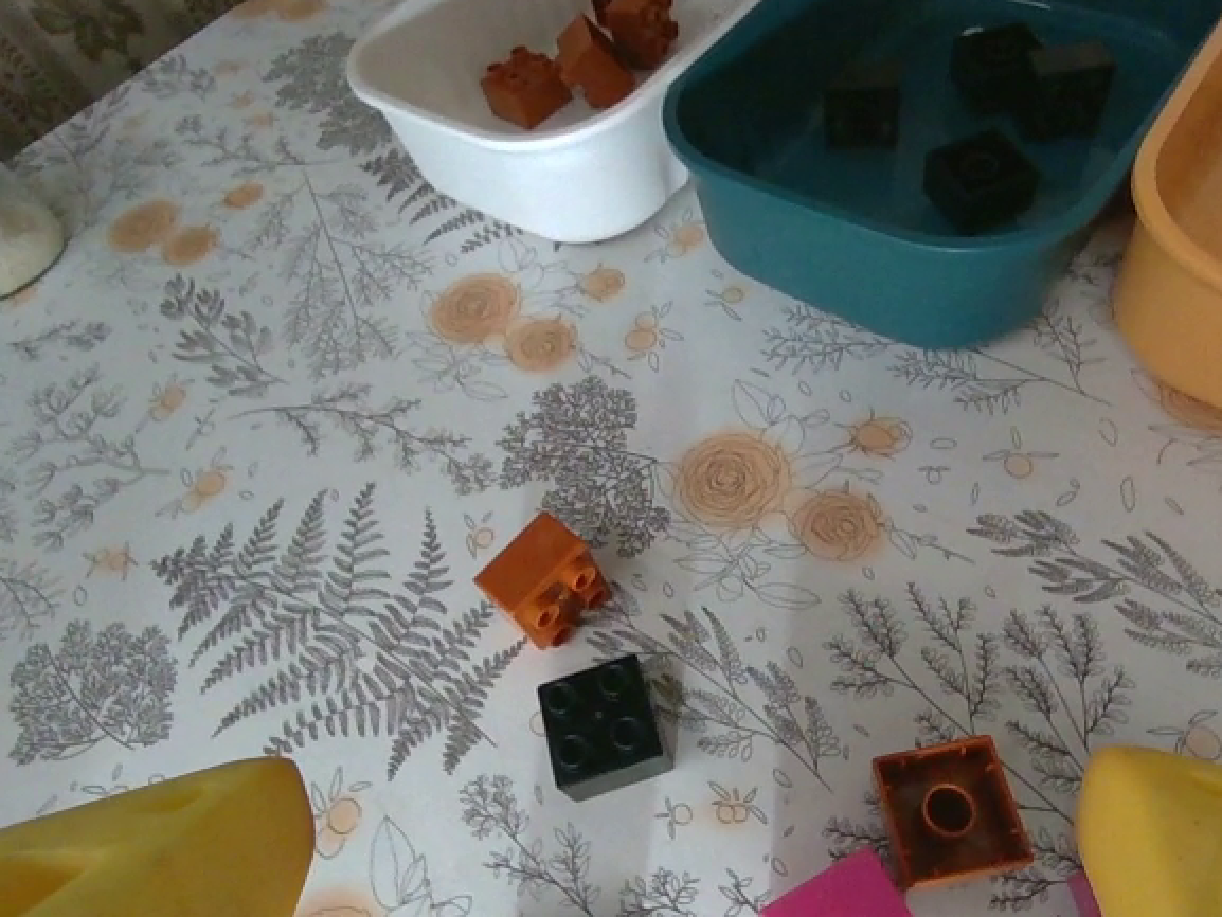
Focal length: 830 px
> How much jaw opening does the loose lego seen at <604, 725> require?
1.3 inches.
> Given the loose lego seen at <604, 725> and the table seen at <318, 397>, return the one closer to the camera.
The loose lego.
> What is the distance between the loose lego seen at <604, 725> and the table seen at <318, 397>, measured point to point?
8.0 inches.
